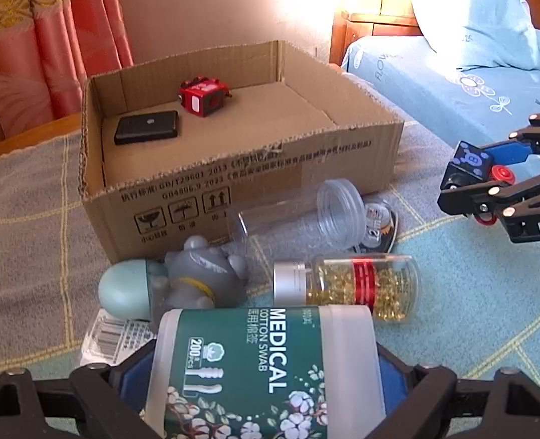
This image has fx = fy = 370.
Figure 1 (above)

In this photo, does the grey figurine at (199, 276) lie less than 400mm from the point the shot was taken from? Yes.
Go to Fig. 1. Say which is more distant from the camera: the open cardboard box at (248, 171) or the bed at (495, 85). The bed.
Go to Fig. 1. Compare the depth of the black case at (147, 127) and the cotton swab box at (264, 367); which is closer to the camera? The cotton swab box.
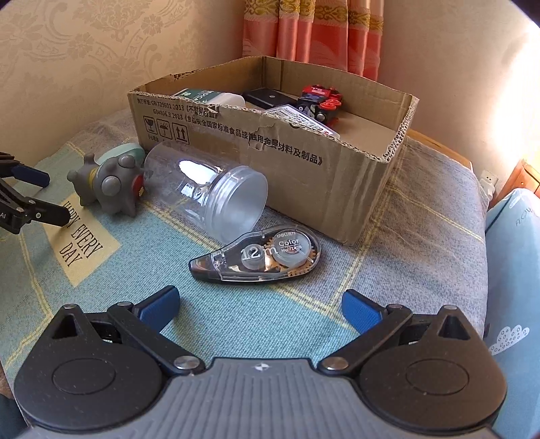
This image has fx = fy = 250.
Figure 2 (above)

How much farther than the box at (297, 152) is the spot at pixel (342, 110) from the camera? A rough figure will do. 186mm.
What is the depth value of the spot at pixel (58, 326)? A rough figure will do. 61mm.
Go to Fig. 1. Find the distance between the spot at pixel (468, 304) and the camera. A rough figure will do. 254mm.
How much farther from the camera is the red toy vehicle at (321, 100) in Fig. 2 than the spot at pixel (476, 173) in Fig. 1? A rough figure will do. 40mm.
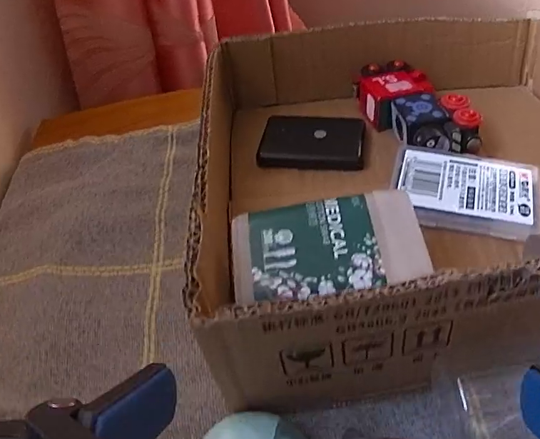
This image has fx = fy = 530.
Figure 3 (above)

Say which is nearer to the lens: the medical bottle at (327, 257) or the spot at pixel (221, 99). The medical bottle at (327, 257).
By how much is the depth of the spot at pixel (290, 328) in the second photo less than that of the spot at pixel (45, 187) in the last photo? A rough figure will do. 237mm.
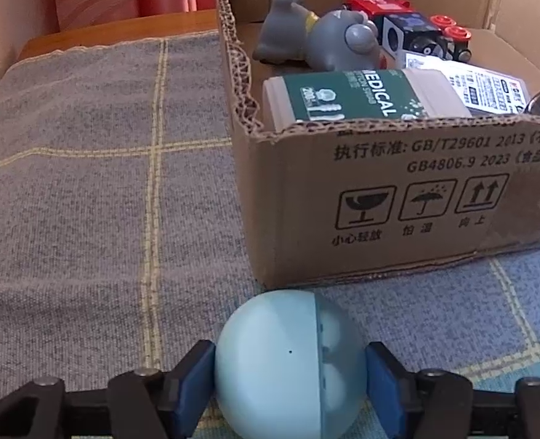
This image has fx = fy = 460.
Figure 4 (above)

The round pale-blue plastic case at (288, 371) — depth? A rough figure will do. 127mm.
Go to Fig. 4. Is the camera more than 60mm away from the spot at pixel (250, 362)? Yes.
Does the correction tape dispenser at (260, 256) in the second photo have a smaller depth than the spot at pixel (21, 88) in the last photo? Yes.
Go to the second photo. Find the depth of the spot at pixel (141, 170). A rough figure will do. 191mm.
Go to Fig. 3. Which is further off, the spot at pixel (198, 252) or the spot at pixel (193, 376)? The spot at pixel (193, 376).
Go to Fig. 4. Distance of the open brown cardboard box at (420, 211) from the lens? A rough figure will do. 162mm.
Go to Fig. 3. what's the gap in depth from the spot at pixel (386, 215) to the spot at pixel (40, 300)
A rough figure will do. 56mm.
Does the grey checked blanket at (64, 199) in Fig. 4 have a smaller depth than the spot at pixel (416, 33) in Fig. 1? Yes.
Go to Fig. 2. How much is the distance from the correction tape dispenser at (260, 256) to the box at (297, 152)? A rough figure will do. 70mm.
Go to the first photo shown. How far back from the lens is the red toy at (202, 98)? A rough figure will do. 394mm.
